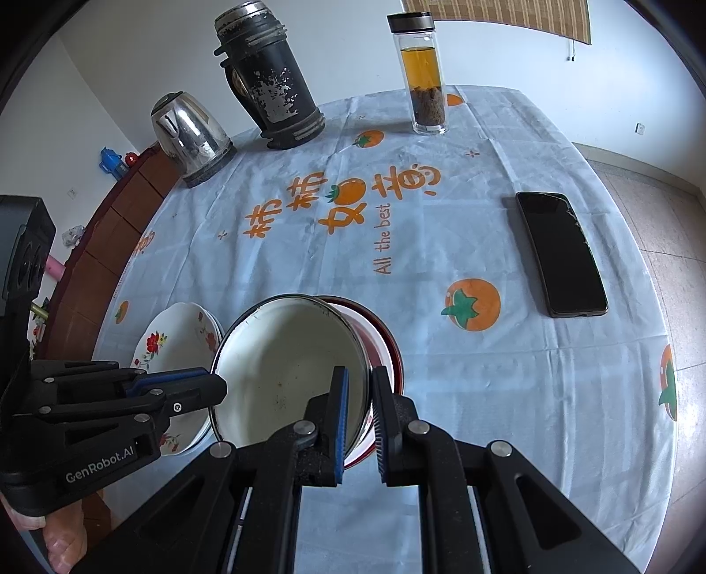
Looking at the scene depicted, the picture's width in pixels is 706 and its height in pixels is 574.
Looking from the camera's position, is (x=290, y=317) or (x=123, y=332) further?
(x=123, y=332)

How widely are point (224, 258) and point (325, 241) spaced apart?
0.519ft

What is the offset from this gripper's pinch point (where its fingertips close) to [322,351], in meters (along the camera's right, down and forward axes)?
(-0.022, -0.007, 0.036)

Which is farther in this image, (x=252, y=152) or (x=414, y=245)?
(x=252, y=152)

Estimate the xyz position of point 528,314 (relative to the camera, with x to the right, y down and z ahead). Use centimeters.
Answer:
(15.7, 1.0, 21.1)

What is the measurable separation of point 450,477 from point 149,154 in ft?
8.767

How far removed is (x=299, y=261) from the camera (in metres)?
0.311

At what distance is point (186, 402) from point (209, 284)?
0.866ft

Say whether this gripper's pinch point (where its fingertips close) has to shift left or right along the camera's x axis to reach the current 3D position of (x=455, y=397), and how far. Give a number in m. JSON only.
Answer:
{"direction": "right", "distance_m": 0.079}

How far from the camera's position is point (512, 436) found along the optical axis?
6.71 inches

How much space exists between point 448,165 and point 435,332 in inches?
9.63

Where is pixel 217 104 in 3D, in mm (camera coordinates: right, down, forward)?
(-1041, -1497, 1423)

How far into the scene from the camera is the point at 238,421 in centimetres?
15.4

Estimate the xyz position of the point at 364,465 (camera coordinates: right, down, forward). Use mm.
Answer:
(7, 131, 192)

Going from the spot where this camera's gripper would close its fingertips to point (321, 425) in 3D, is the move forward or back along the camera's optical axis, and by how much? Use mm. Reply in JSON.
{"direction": "back", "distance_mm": 43}

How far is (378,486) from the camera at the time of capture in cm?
18.1

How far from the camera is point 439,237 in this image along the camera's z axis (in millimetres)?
274

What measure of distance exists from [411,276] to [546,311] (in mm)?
139

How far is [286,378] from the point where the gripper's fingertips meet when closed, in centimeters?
6.8

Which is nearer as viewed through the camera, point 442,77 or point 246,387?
point 246,387

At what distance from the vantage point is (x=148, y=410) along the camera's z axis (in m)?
0.087

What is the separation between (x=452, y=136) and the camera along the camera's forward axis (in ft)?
1.184

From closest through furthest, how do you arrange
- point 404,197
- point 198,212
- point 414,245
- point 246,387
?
1. point 246,387
2. point 414,245
3. point 404,197
4. point 198,212

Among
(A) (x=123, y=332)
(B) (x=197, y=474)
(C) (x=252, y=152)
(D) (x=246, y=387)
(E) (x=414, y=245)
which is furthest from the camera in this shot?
(C) (x=252, y=152)

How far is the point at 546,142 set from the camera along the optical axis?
0.307 m

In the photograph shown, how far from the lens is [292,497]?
54mm
